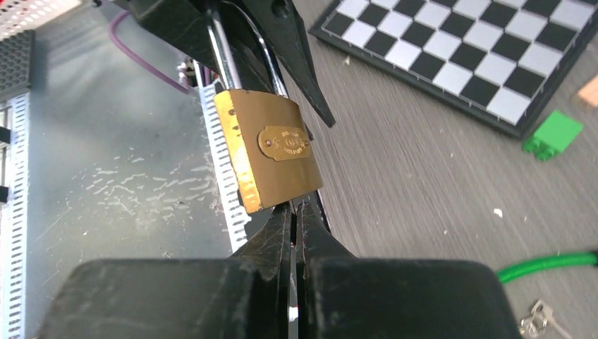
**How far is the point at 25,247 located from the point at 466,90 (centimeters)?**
68 centimeters

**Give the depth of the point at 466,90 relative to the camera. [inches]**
15 inches

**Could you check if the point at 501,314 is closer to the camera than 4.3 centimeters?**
yes

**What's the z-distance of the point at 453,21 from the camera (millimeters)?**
399 millimeters

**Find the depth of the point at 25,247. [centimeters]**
47 centimeters

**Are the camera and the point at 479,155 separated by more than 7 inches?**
yes

